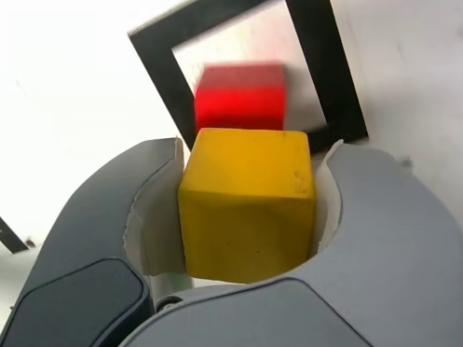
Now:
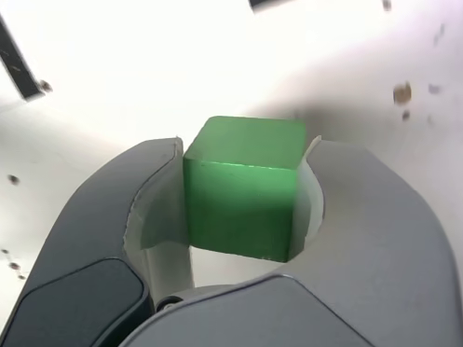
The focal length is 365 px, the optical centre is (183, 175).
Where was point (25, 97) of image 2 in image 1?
[13, 252]
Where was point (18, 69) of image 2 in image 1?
[2, 232]
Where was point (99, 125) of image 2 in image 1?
hidden
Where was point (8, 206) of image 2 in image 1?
hidden
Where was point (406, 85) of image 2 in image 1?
hidden
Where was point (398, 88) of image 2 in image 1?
hidden
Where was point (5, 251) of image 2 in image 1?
out of view
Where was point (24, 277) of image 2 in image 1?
out of view
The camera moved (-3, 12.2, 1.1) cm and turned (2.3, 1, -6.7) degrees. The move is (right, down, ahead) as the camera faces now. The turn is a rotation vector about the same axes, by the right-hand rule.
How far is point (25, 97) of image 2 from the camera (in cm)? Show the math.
Same point in image 1: (13, 252)
Lens distortion: small
Corrected for the turn = (13, 252) rotated by (-2.3, -1, 6.7) degrees = (-5, 247)
Shift in y = 247 − 97 = 150 px
Pixels from centre = 247 − 175 = 72 px
Depth = (focal length × move down − pixels from centre × move ahead) ÷ shift = (365 × 12.2 − 72 × 1.1) ÷ 150 = (4453 − 79.2) ÷ 150 = 4373.8 ÷ 150 = 29.2 cm
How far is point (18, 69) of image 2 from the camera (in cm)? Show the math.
Same point in image 1: (2, 232)
Lens distortion: small
Corrected for the turn = (2, 232) rotated by (-2.3, -1, 6.7) degrees = (-13, 225)
Shift in y = 225 − 69 = 156 px
Pixels from centre = 225 − 175 = 50 px
Depth = (focal length × move down − pixels from centre × move ahead) ÷ shift = (365 × 12.2 − 50 × 1.1) ÷ 156 = (4453 − 55) ÷ 156 = 4398 ÷ 156 = 28.2 cm
